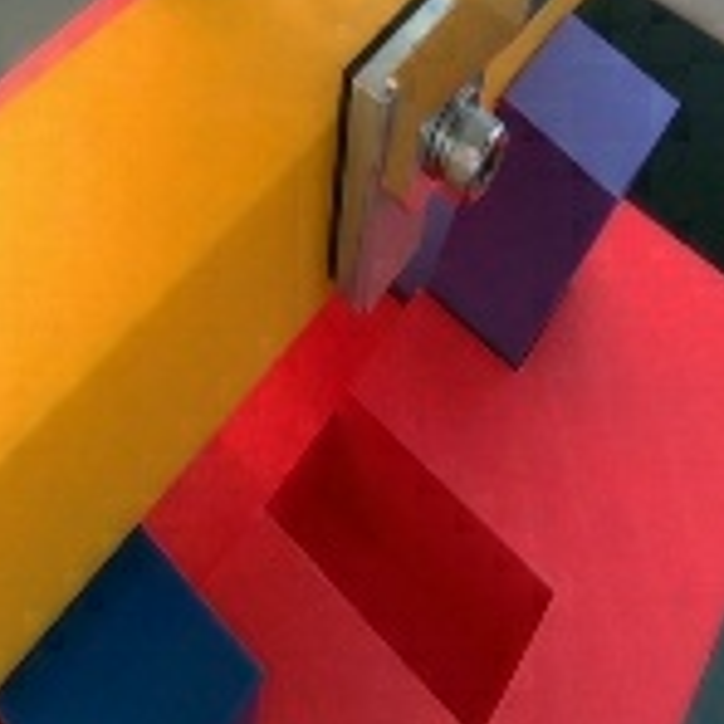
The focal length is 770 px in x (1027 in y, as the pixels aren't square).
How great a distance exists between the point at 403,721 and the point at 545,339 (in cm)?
9.0

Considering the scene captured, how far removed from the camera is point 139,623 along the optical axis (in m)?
0.12

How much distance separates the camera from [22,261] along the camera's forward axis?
9.3 cm

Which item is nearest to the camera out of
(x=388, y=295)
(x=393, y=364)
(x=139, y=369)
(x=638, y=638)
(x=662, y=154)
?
(x=139, y=369)

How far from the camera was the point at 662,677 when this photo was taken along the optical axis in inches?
7.23

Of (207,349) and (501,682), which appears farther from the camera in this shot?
(501,682)

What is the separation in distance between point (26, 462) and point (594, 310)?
0.17m

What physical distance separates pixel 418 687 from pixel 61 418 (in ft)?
0.36

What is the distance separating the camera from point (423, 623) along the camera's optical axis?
0.736 ft

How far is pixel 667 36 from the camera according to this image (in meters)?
0.29

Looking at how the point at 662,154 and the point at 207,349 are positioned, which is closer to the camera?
the point at 207,349

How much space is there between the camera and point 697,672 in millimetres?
186

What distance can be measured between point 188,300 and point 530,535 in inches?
4.70

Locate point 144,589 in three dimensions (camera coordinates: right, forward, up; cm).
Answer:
(-3.4, 11.7, -2.7)

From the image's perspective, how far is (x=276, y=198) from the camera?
107 mm

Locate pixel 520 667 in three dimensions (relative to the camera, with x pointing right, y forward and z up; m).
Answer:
(0.035, 0.179, -0.051)

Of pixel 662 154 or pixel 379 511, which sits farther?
pixel 662 154

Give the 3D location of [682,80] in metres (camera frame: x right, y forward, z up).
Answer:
(0.114, 0.291, 0.076)

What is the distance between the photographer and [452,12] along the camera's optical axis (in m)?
0.11

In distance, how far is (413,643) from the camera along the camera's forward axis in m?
0.22

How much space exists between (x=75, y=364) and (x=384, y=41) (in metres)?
0.06

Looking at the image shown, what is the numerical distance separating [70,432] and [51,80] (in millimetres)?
43

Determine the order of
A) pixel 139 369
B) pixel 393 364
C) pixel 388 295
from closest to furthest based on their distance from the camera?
1. pixel 139 369
2. pixel 393 364
3. pixel 388 295
